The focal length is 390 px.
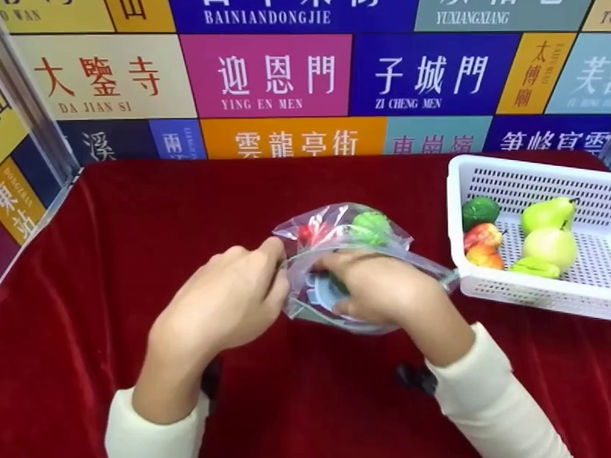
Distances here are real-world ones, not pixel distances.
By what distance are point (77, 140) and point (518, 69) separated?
88.6cm

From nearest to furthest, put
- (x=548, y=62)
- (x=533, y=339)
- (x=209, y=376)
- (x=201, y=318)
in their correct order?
1. (x=201, y=318)
2. (x=209, y=376)
3. (x=533, y=339)
4. (x=548, y=62)

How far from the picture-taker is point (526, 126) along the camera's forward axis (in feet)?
2.662

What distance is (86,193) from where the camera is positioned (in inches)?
30.09

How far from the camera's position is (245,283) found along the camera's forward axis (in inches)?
12.96

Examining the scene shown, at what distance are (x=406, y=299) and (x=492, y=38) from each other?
0.577 meters

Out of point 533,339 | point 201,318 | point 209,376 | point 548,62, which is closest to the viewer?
point 201,318

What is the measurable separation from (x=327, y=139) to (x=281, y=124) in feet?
0.333

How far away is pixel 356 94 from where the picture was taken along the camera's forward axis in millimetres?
761

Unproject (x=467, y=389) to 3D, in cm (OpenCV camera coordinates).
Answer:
(15.2, 15.0, 36.4)

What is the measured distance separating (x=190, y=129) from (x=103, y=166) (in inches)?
7.59

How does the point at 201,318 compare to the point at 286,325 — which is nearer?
the point at 201,318

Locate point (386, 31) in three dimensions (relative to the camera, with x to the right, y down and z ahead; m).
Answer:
(0.142, -0.347, 0.676)

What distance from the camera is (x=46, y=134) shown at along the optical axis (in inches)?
31.16

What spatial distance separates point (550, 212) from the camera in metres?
0.610

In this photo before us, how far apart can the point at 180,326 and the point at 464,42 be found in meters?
0.683

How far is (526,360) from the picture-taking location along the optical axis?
0.516 metres

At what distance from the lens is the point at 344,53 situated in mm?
702

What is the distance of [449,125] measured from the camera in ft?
2.661

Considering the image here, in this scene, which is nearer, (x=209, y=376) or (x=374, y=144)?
(x=209, y=376)

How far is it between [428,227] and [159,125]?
567mm

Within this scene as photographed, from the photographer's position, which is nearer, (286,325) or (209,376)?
(209,376)

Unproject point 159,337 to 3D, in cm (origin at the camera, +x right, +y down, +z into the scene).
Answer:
(-10.9, 8.1, 30.8)
